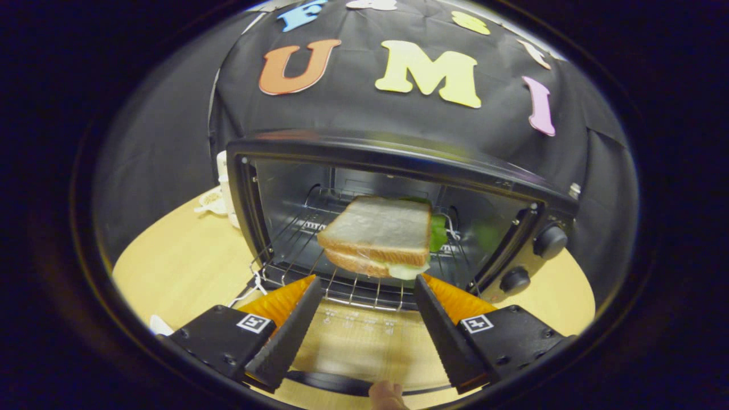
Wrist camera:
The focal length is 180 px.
Find the depth of the spot at pixel (383,200). Round it. Tell me briefly.
Answer: Depth: 22 centimeters.
Find the depth of the spot at pixel (473,288). Round it. Tell me briefly.
Answer: Depth: 16 centimeters.
Find the depth of the spot at pixel (263,236). Round it. Tell me briefly.
Answer: Depth: 17 centimeters.
